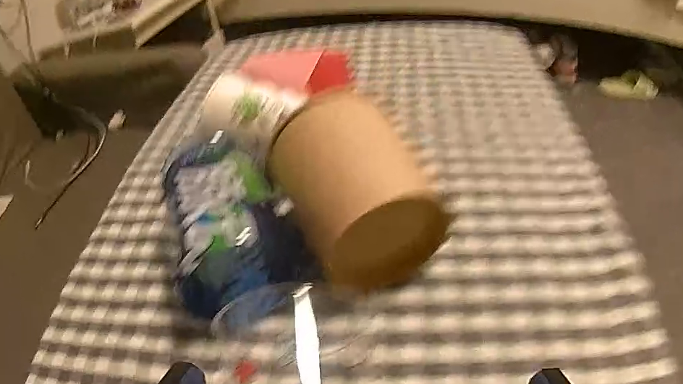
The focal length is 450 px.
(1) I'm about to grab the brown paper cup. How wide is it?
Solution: about 0.069 meters
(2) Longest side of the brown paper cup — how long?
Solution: about 0.116 meters
